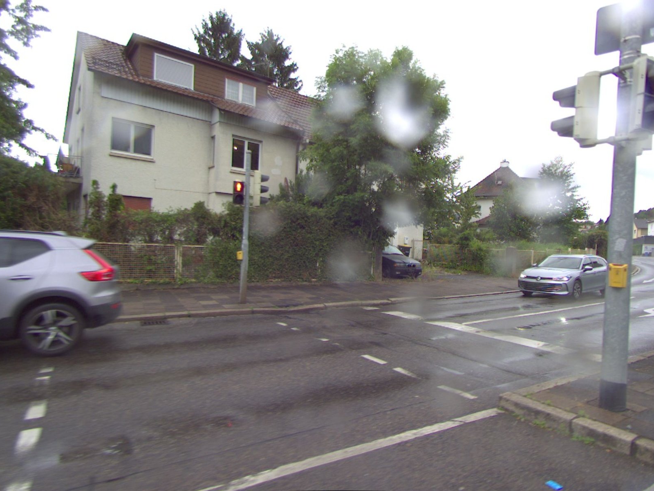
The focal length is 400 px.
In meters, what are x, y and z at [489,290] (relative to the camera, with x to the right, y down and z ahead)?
(5.86, 1.55, 14.29)

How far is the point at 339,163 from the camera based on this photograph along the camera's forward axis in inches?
566

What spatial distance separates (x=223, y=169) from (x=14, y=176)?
815cm

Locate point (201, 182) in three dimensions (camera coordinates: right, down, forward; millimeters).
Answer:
(-5552, -2667, 18028)

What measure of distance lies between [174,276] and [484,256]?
15.8 metres

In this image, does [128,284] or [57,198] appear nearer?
[128,284]

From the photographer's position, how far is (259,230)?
1293 cm

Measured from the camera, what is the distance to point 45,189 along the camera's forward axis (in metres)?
10.7

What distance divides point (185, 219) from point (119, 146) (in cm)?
613

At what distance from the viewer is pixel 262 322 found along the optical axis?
1307 centimetres

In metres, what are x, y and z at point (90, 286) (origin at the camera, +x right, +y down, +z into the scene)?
(-3.28, 0.55, 5.72)

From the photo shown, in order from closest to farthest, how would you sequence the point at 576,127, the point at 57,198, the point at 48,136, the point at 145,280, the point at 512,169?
1. the point at 576,127
2. the point at 145,280
3. the point at 57,198
4. the point at 48,136
5. the point at 512,169

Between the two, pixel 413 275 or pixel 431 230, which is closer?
pixel 413 275

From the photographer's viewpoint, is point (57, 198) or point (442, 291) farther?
point (442, 291)

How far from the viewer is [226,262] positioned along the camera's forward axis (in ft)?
41.1

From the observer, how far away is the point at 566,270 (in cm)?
1337

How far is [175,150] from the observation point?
17.3 meters

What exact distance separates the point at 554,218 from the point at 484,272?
1627cm

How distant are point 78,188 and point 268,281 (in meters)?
10.4

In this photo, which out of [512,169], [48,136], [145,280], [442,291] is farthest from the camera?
[512,169]

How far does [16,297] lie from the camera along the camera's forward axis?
210 inches

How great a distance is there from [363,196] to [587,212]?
24720mm

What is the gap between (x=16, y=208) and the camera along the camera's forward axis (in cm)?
1053
